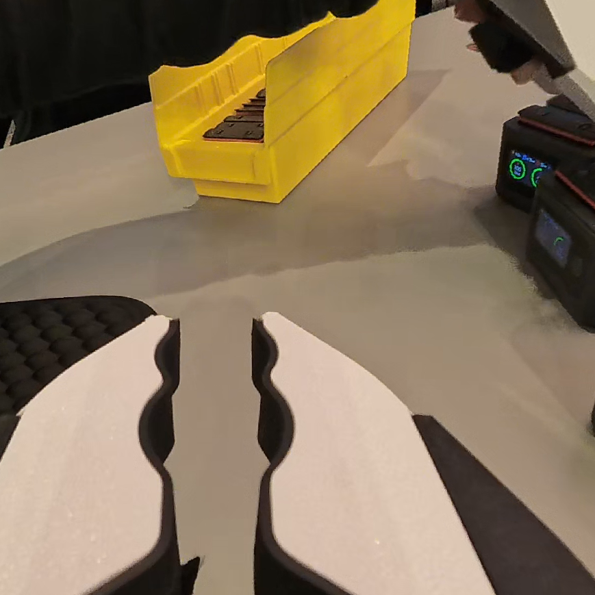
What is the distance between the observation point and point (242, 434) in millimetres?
258

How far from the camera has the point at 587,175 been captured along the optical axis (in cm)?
29.7

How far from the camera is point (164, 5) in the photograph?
12.15 inches

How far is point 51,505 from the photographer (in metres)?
0.07

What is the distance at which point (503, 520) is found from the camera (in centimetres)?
7.7

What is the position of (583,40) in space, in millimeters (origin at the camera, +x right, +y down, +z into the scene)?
(112, -102, 260)

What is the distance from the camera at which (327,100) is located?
46.8 cm

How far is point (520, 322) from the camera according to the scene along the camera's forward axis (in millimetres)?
300

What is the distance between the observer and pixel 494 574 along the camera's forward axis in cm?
6.9

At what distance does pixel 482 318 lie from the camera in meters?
0.30
